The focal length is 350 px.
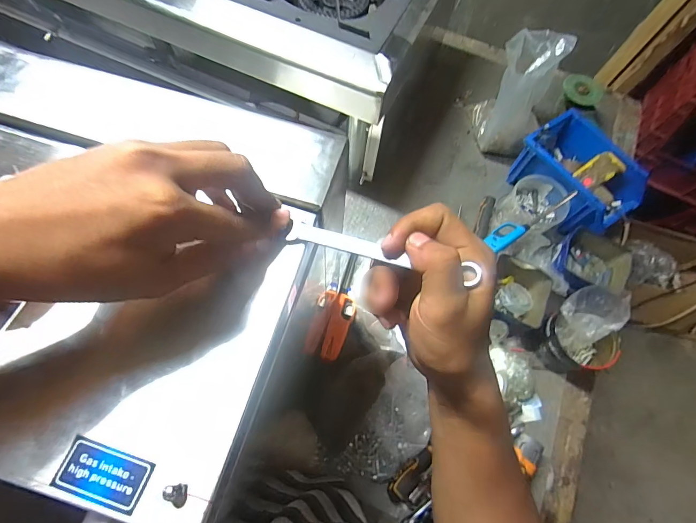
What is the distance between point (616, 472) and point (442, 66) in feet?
5.261

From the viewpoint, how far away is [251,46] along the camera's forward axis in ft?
1.945

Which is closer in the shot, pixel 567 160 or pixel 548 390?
pixel 548 390

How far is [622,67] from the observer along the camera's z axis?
57.89 inches

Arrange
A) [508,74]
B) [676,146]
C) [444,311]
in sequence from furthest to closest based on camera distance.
[676,146]
[508,74]
[444,311]

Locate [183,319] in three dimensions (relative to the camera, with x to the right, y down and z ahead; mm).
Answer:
(-136, 48, 292)

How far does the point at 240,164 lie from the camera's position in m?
0.190

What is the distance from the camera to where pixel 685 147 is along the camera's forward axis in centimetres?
137.2

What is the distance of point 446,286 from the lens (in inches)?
7.85

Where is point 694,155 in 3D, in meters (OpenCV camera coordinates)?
(1.334, -0.408, 1.362)

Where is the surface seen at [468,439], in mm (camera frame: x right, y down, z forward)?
(87, 128, 255)

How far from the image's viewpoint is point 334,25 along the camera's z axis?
599 mm

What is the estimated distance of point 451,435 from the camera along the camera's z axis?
0.264 metres

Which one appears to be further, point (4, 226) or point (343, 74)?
point (343, 74)

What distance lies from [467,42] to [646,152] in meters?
0.824

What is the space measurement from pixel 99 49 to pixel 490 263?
1069mm

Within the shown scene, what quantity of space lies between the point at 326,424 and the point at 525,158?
687 millimetres

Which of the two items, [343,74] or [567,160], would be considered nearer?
[343,74]

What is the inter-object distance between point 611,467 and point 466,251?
1.696 meters

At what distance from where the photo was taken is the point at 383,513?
1.901 ft

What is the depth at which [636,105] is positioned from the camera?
1022 mm

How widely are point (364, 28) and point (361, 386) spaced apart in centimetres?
60.5

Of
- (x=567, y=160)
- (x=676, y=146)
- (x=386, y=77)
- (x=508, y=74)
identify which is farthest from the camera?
(x=676, y=146)
